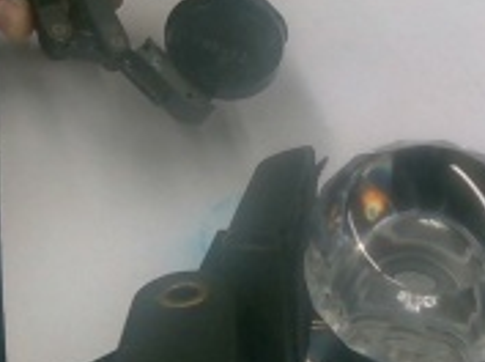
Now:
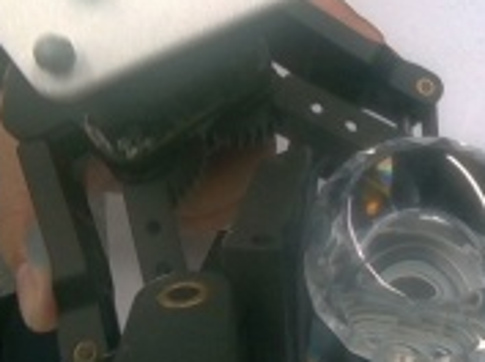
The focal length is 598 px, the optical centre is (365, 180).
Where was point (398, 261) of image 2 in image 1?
moved
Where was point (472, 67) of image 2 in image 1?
[370, 61]
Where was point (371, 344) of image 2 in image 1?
moved
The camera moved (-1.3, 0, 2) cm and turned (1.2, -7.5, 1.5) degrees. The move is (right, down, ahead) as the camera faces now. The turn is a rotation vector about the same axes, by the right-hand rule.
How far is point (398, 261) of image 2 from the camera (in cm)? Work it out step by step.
In image 1: it moved, so can't triangulate
Depth ≈ 8.7 cm
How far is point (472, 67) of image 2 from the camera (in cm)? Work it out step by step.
In image 1: (370, 61)
Lens distortion: small
Corrected for the turn = (370, 61) rotated by (-1.2, 7.5, -1.5) degrees = (446, 72)
Parallax in x = 446 − 472 = -26 px
Pixels from centre = 446 − 365 = 81 px
Depth = (focal length × move right − pixels from centre × move ahead) ÷ parallax = (598 × (-1.3) − 81 × 2) ÷ (-26) = (-777.4 − 162) ÷ (-26) = -939.4 ÷ (-26) = 36.1 cm
